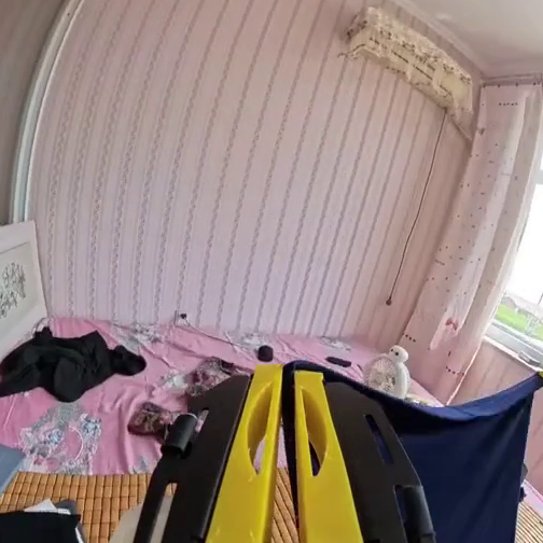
Estimate the camera's range to the spot at pixel <338, 110>. Measure in meters. Just the number. -> 1.79
From where this photo was taken, how far away is the spot at pixel <540, 401>, in meters? Just the number. -> 1.24
The spot at pixel <258, 216> is how far from the camera, in meters? Just the number. -> 1.82
Which object lies further away from the lens, the spot at pixel <395, 528> or the spot at pixel <404, 183>? -> spot at pixel <404, 183>
How far apart are the spot at pixel <258, 216> and the spot at pixel <321, 210> in real space, point to point, in meters? Just the number. -> 0.40
